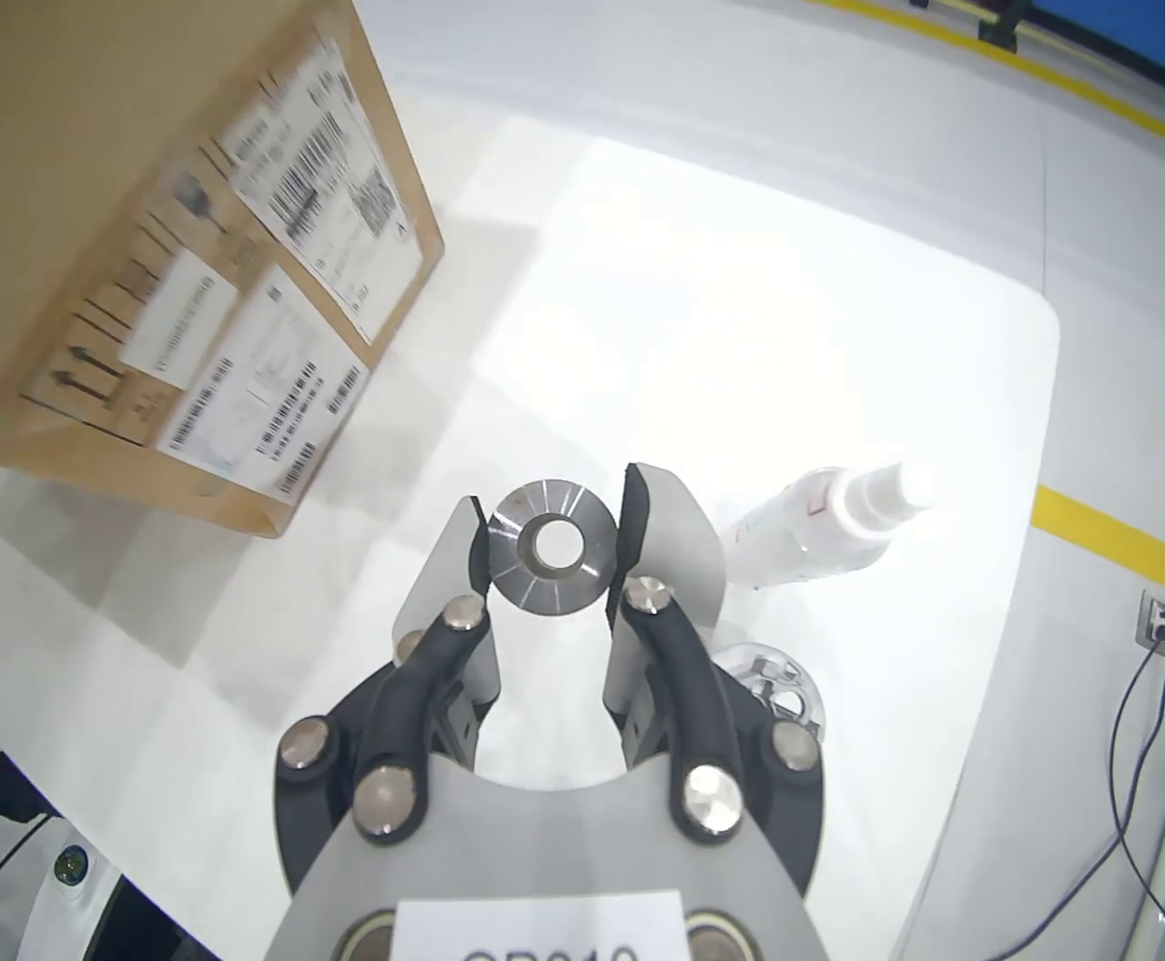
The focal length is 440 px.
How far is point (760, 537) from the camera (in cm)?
18.4
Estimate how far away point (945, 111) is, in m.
1.18
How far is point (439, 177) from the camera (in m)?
0.33
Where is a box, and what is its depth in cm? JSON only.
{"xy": [183, 227], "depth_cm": 15.7}
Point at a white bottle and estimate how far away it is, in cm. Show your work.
Pixel: (819, 528)
Opposite edges: (817, 469), (836, 574)
Apparent size = √((836 − 817)² + (574 − 469)²) = 107 px
Actual size ≈ 3.8 cm
Depth = focal length × actual size / apparent size = 440 × 3.8 / 107 = 15.6 cm
